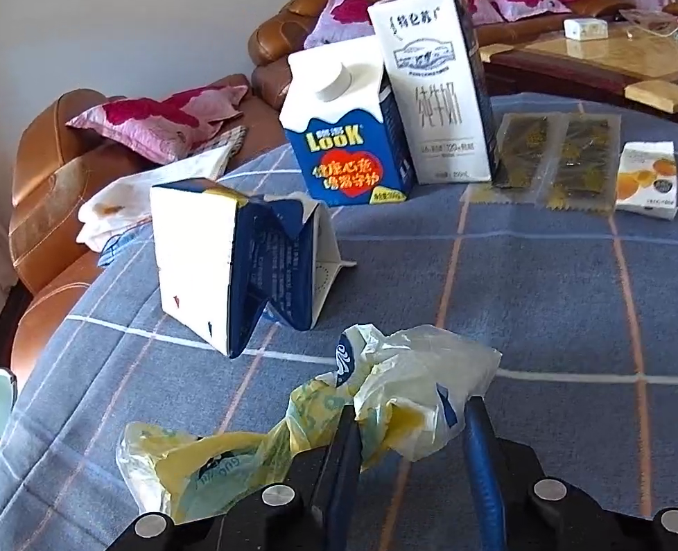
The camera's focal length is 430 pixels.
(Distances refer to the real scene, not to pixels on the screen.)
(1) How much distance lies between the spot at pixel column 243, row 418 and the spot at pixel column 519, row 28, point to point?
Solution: 230.3 cm
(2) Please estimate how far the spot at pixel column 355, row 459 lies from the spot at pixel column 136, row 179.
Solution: 122.4 cm
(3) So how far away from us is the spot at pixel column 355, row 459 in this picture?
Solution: 9.6 cm
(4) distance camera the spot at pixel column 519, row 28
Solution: 180.0 cm
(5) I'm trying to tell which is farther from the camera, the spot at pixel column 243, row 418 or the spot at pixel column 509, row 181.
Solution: the spot at pixel column 509, row 181
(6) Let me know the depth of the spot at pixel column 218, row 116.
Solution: 165.9 cm
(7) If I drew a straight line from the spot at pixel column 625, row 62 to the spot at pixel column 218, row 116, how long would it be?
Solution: 149.7 cm
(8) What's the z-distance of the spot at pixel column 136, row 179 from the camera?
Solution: 111.8 cm
